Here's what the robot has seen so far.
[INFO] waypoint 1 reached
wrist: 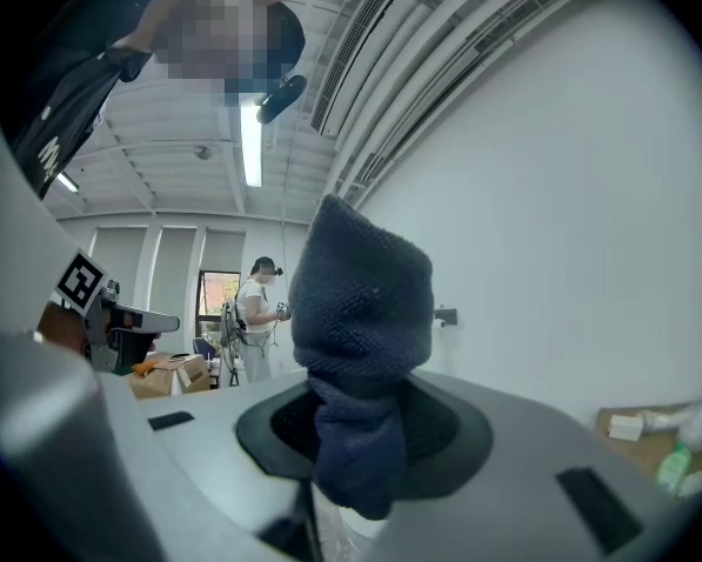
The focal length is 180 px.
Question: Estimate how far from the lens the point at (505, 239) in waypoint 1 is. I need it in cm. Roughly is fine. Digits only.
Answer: 64

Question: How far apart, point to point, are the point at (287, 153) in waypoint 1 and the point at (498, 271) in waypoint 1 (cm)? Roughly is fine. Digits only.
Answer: 222

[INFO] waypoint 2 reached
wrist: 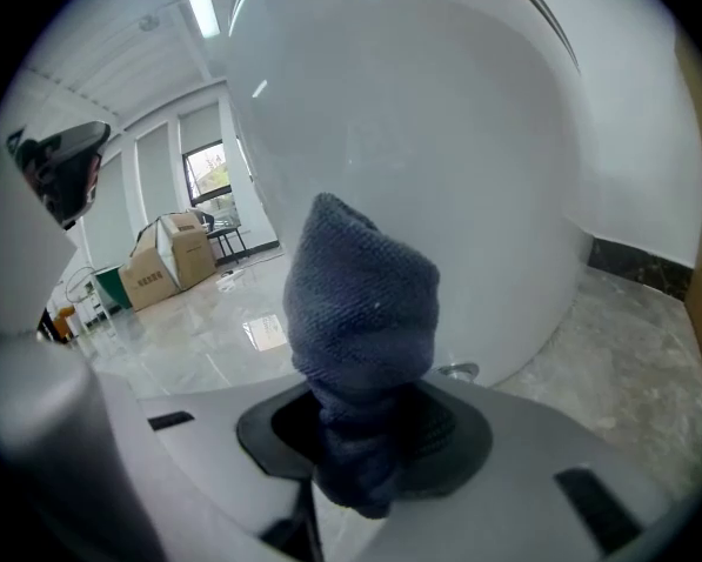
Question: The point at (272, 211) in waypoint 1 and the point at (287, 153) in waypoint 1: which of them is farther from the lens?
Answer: point at (272, 211) in waypoint 1

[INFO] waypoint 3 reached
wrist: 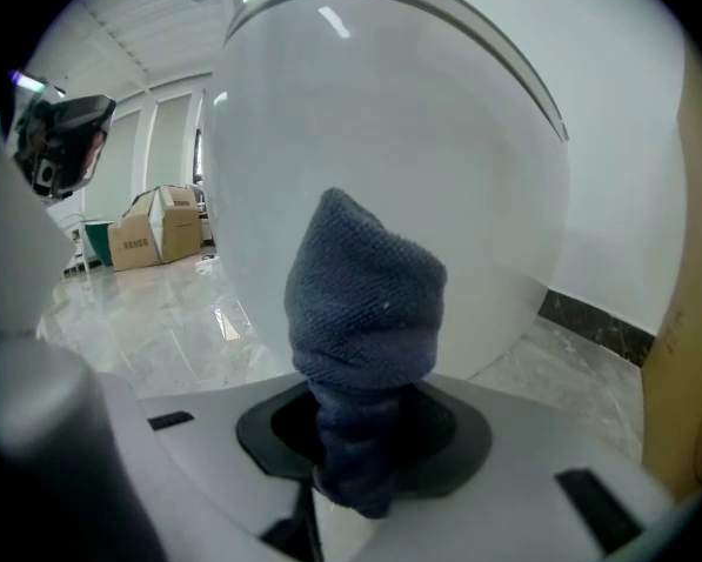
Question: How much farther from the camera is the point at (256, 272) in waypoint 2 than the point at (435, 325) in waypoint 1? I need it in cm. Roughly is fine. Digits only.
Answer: 17

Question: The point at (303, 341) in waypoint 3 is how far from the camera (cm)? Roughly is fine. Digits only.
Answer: 7

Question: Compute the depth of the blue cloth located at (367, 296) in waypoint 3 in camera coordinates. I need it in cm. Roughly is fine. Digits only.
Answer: 6

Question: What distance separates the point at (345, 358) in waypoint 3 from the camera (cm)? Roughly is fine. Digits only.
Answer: 7

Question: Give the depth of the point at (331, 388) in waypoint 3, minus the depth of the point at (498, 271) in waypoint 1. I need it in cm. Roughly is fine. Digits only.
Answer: -61

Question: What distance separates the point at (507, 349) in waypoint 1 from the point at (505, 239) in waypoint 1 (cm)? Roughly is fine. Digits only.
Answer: 52

